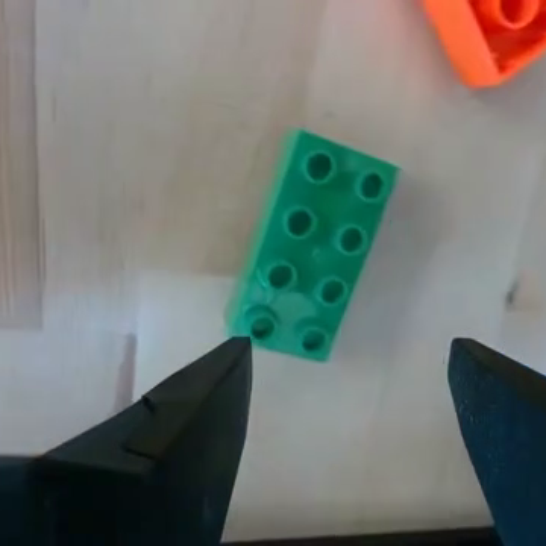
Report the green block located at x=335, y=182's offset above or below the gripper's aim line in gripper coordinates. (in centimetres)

You'd move 3 cm up.

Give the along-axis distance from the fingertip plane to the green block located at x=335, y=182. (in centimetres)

Looks like 4 cm.

